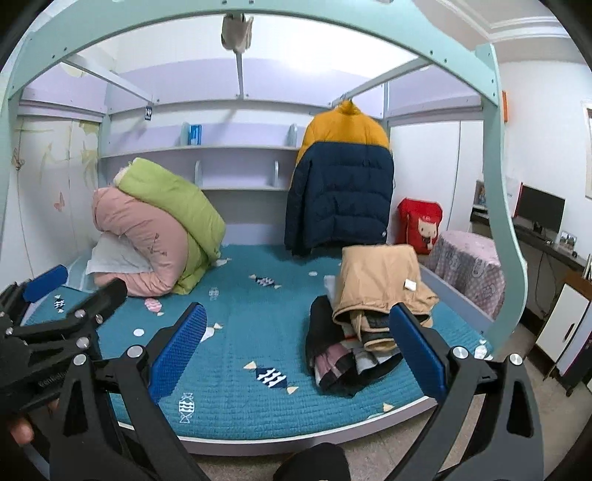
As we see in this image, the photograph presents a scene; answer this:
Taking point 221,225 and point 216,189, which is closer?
point 221,225

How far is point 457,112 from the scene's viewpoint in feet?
2.300

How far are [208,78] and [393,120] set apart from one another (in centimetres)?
116.8

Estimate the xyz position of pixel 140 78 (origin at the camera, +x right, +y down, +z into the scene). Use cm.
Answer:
(-98.9, -103.6, 90.9)

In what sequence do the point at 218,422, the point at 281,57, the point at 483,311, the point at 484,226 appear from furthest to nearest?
1. the point at 484,226
2. the point at 281,57
3. the point at 483,311
4. the point at 218,422

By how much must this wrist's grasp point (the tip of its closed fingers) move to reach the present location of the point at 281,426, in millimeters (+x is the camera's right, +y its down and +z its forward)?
(-34, 393, 269)

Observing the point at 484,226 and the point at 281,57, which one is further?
the point at 484,226

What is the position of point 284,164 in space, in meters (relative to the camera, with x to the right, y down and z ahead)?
(-0.069, -0.451, 1.295)

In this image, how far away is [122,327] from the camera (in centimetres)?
61.0

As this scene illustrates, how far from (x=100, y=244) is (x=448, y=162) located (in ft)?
8.094

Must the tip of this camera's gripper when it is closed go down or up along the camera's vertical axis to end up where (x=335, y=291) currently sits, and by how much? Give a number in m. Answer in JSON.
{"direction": "down", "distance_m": 0.097}

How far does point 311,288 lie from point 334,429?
0.652 m

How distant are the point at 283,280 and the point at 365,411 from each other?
2.327 feet

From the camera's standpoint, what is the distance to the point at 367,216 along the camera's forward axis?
1.148 m

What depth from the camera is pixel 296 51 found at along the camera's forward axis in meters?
1.062

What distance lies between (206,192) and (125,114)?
0.824 metres

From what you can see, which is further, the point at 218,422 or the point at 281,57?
the point at 281,57

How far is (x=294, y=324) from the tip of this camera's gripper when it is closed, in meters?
0.691

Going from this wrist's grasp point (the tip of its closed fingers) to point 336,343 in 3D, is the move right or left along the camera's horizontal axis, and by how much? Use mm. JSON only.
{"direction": "right", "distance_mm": 103}

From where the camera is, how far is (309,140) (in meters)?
1.004

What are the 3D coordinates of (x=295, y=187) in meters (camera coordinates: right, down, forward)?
(-0.001, -0.251, 1.060)

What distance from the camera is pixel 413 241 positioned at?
150.7 centimetres

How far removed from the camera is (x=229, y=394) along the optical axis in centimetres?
46.6

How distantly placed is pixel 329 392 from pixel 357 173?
96.9 centimetres

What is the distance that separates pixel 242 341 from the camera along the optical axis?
0.667 metres

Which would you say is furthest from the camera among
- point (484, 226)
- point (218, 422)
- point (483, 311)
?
point (484, 226)

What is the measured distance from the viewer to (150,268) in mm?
808
